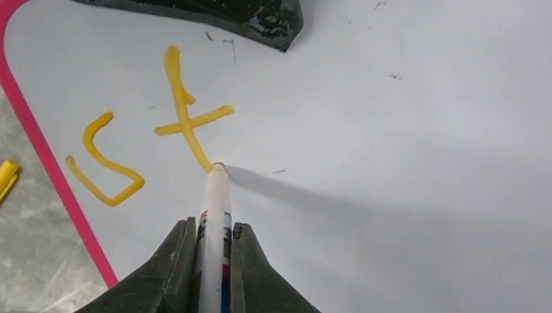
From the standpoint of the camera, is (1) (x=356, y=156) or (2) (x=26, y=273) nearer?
(1) (x=356, y=156)

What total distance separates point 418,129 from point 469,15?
4.0 cm

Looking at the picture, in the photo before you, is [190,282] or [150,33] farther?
[150,33]

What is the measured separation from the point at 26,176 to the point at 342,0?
0.986 ft

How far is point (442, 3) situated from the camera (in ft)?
0.515

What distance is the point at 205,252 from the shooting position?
109 mm

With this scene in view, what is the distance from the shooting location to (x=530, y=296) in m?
0.214

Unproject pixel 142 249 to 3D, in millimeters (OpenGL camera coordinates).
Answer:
(-56, -39, -202)

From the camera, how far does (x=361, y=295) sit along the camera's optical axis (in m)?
0.209

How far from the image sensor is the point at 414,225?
0.638 feet

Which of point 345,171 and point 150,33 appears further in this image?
point 345,171

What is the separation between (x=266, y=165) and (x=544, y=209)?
0.106 metres

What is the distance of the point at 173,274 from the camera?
0.309 ft

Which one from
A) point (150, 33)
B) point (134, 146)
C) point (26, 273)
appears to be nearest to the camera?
point (150, 33)

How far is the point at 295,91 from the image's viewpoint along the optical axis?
0.169 meters

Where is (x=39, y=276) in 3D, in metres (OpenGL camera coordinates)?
(-0.174, -0.088, -0.345)

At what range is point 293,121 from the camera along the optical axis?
0.174 meters

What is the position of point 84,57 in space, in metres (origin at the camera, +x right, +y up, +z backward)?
(-0.064, 0.033, -0.161)

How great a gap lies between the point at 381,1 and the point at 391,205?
0.075 metres

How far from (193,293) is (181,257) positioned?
16mm

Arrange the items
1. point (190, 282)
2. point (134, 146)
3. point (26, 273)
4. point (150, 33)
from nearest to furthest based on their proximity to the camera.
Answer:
point (190, 282), point (150, 33), point (134, 146), point (26, 273)

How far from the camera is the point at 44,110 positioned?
0.562 feet
